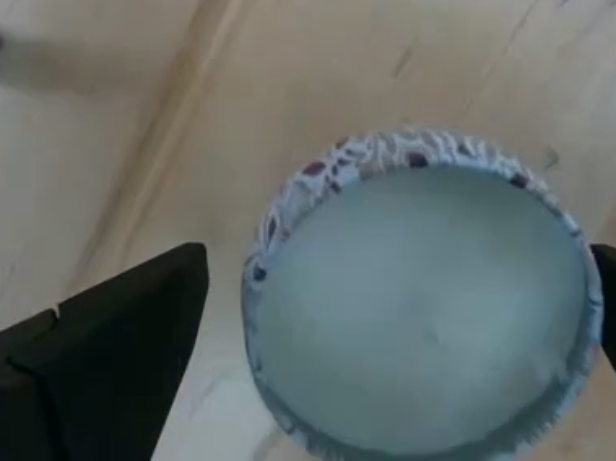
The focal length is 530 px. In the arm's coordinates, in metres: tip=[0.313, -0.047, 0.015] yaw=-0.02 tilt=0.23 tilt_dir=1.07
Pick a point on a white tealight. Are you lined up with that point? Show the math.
White tealight: pixel (426, 291)
Going straight down, the gripper lands at: (397, 264)
Gap right in the image ≈ 0.000 m
Gap up in the image ≈ 0.003 m
Image right, in the arm's axes = (cos(yaw), sin(yaw)) = (cos(-0.02), sin(-0.02)) = (1.000, -0.020)
Image up, in the arm's axes = (-sin(yaw), cos(yaw)) = (0.020, 1.000)
Move = gap right × image right + gap up × image up = 0.000 × (1.000, -0.020) + 0.003 × (0.020, 1.000) = (0.000, 0.003) m
Goal = tip + move = (0.313, -0.047) + (0.000, 0.003) = (0.313, -0.044) m
Distance to move = √(0.000² + 0.003²) = 0.003 m
Lined up (within 0.02 m)? 0.003 < 0.02, so yes
